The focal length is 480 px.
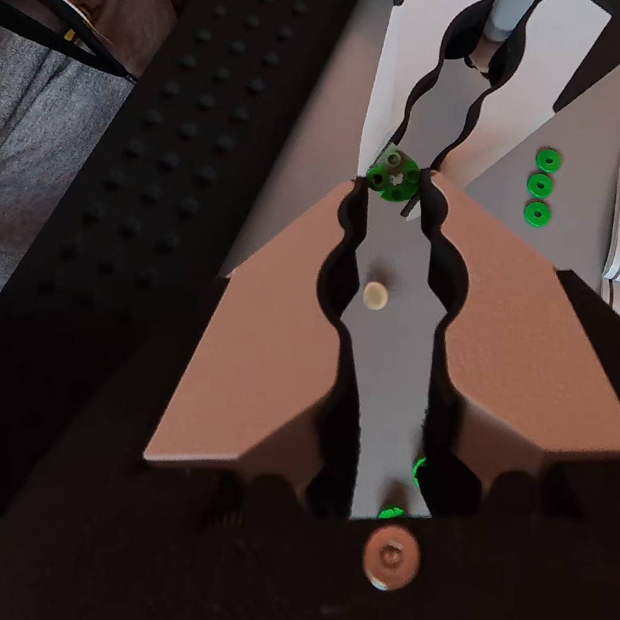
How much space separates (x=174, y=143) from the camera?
290 millimetres

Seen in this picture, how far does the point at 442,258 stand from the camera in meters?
0.100

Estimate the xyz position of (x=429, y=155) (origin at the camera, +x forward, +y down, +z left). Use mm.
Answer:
(290, -101, -78)

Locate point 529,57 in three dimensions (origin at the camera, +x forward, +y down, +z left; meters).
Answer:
(0.143, -0.088, -0.076)

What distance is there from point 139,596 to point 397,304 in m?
0.237

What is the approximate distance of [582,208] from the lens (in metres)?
0.272

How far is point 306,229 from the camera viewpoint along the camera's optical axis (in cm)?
11.0

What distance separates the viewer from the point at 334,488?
0.273 meters

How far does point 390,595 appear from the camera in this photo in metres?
0.053

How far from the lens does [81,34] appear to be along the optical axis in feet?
0.967

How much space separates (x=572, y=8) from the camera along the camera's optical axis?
139 mm

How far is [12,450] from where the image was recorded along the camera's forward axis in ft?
0.911

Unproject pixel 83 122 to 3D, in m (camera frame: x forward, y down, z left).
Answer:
(0.327, -0.125, 0.143)
